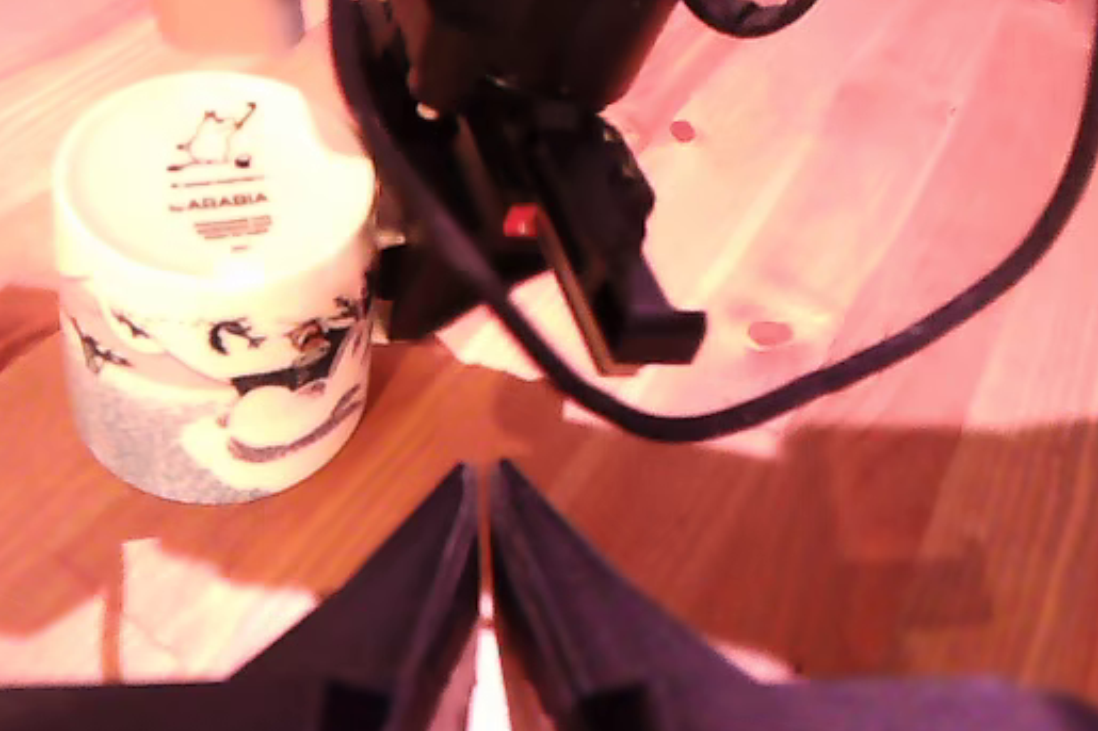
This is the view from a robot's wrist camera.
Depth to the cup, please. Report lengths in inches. 8.4 inches.
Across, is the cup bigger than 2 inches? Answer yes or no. Yes.
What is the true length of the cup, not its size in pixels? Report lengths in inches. 4.3 inches.
